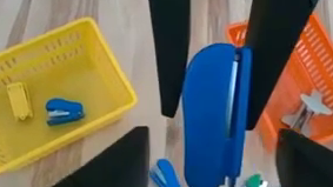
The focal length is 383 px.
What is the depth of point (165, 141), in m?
0.419
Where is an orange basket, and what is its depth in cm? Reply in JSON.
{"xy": [325, 82], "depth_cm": 44.2}
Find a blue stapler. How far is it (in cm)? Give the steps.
Pixel: (212, 129)
Edges: (183, 116), (246, 122)
Apparent size = √((246 − 183)² + (122 − 116)²) = 63 px
Real size ≈ 1.6 cm
Distance = focal length × real size / apparent size = 383 × 1.6 / 63 = 9.7 cm
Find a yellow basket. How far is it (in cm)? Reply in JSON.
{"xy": [38, 88], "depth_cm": 42.7}
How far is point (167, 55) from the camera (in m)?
0.100
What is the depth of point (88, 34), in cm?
41.9
